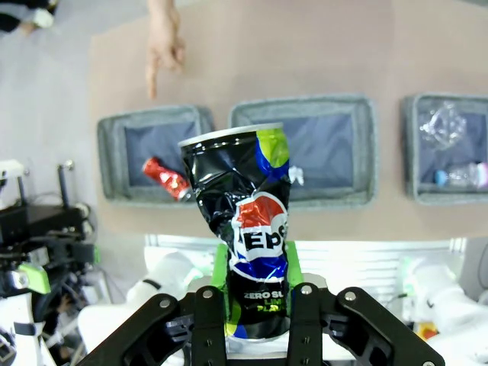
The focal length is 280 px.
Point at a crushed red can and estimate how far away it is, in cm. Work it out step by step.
Pixel: (175, 183)
Edge pixels: (147, 161), (188, 196)
Span in the image = sqrt((188 - 147)^2 + (196 - 161)^2) = 54 px
True span: about 13.1 cm
Distance from the camera = focal length * true span / span in the image = 280 * 13.1 / 54 = 67.9 cm
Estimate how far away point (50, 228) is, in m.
1.499
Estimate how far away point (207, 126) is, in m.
0.603
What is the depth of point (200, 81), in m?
0.623
